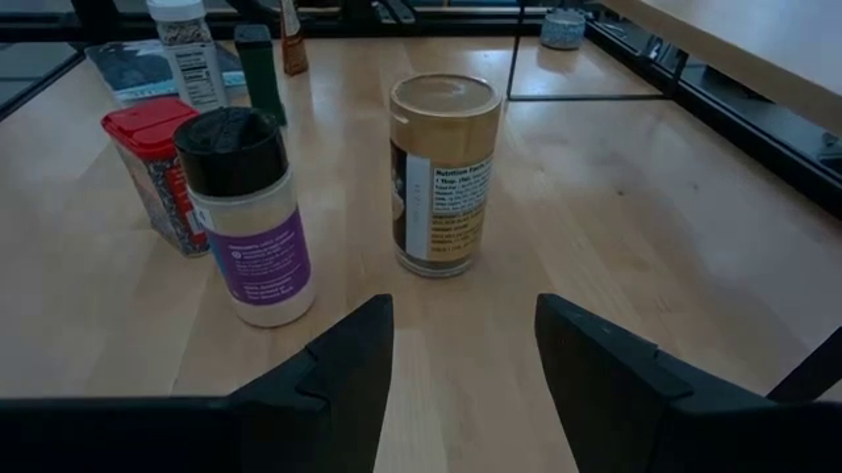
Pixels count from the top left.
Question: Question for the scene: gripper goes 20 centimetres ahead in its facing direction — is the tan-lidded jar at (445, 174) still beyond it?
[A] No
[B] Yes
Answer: A

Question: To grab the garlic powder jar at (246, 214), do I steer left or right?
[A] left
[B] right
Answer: A

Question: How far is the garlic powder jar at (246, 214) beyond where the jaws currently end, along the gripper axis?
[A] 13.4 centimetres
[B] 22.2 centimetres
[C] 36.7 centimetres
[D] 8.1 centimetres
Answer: D

